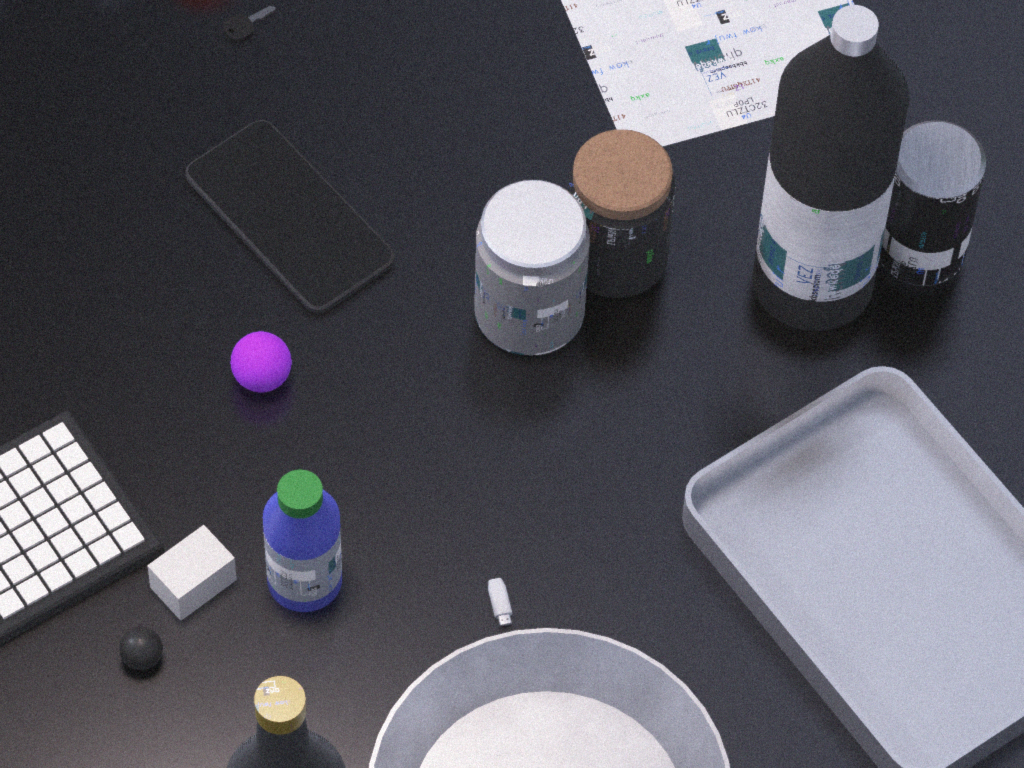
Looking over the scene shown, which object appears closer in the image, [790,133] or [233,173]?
[790,133]

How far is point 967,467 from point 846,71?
0.322 meters

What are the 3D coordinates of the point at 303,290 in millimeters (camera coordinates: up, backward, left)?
(67, -2722, 150)

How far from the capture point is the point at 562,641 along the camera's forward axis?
2.547m

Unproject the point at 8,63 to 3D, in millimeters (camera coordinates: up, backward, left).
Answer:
(239, -2830, 376)

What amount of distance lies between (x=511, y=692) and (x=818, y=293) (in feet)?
1.206

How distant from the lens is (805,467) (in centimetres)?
266.2

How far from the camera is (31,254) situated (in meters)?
2.743

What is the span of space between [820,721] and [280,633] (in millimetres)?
372

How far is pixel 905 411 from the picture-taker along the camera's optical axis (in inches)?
105.79

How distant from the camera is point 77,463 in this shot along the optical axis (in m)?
2.635

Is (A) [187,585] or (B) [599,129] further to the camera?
(B) [599,129]

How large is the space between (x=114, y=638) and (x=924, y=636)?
1.815ft

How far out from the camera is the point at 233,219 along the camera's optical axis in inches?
108.36

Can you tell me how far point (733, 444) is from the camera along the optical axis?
2674mm

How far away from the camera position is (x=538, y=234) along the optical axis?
262.0 centimetres
